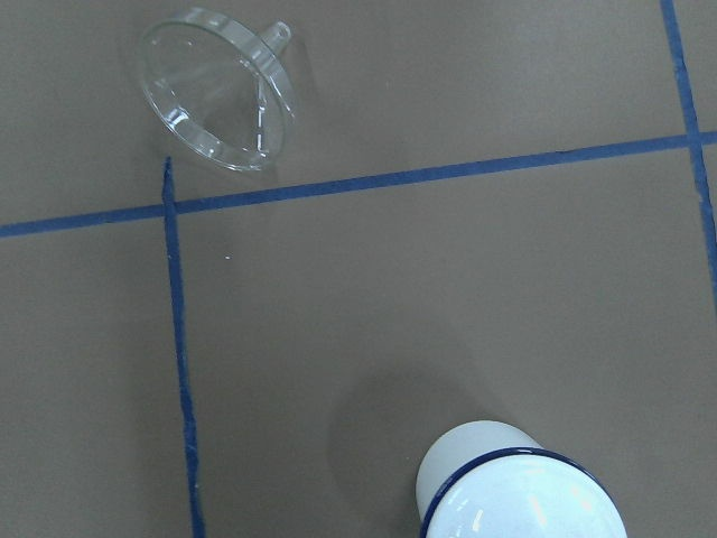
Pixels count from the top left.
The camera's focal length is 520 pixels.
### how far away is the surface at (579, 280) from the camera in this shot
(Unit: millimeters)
The camera is 392 mm from the surface at (579, 280).

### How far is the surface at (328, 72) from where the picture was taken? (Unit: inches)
Roughly 16.1 in.

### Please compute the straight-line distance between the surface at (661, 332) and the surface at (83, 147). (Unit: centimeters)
About 46.6 cm, straight-line.

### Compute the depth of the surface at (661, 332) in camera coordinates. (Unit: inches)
About 15.3 in.

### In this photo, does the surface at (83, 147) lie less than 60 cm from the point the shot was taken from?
Yes.

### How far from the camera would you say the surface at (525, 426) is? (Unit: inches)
I'd say 15.2 in.

